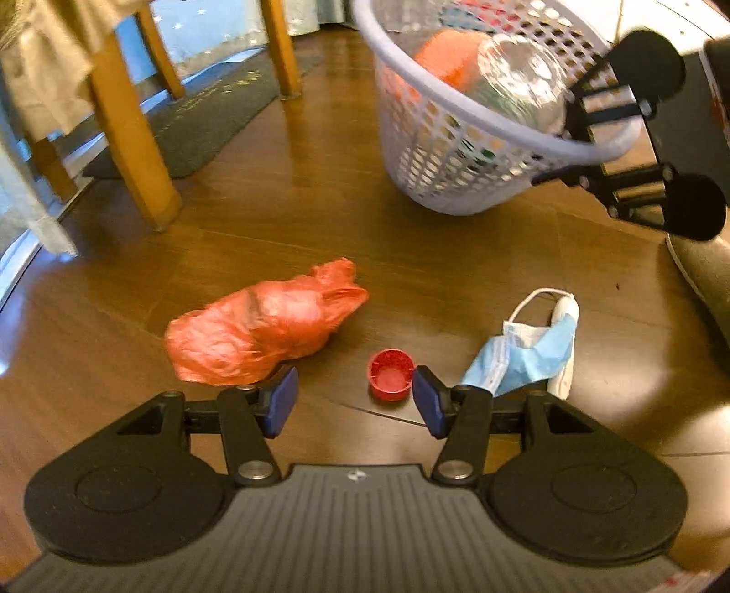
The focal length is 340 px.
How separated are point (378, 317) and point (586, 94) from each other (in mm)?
238

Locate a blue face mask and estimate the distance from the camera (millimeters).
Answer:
(524,351), 205 millimeters

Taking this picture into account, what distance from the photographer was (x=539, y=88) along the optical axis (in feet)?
0.467

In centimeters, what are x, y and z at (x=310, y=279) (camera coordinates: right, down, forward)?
(-3.8, -0.7, 25.1)

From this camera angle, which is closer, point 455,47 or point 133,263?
point 455,47

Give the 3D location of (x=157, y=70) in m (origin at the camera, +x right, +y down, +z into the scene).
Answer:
(-0.470, -0.506, 0.550)

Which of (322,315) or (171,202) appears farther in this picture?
(171,202)

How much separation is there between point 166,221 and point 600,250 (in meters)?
0.535

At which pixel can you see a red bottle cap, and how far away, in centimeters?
(390,373), 25.4 centimeters

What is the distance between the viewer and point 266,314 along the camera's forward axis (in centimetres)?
22.3

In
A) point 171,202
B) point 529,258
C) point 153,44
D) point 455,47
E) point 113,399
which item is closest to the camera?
point 455,47

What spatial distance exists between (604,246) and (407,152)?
0.879 ft

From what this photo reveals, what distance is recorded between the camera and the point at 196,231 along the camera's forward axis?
369 mm

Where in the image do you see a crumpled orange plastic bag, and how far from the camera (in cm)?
(259, 329), 22.2 cm

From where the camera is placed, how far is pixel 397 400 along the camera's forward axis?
24.5 cm

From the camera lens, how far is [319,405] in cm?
24.7

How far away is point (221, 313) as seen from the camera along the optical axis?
22.5cm

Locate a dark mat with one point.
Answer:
(205, 114)

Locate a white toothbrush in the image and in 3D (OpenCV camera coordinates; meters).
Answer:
(561, 385), at (0.160, 0.076, 0.227)

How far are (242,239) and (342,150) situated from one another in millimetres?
197

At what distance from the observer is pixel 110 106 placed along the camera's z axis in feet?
0.766

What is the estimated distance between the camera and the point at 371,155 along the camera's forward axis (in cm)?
43.5
